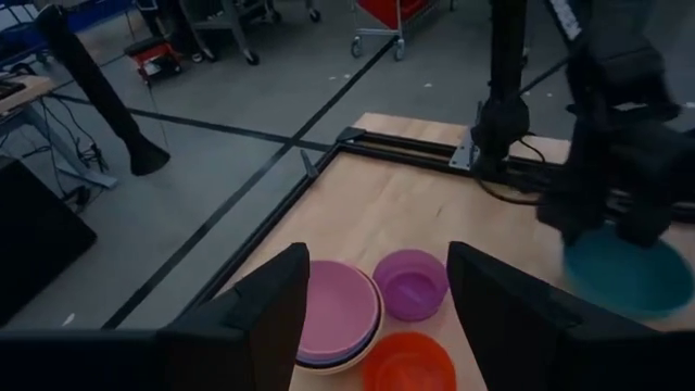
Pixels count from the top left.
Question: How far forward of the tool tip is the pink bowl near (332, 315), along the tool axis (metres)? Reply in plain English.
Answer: 0.293 m along the approach axis.

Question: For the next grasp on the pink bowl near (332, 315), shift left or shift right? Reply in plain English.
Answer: Left, judging by the image.

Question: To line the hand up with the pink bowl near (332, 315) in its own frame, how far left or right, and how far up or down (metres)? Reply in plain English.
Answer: Shift 0.034 m to the left and 0.252 m down.

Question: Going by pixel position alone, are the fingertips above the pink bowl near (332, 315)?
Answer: Yes.

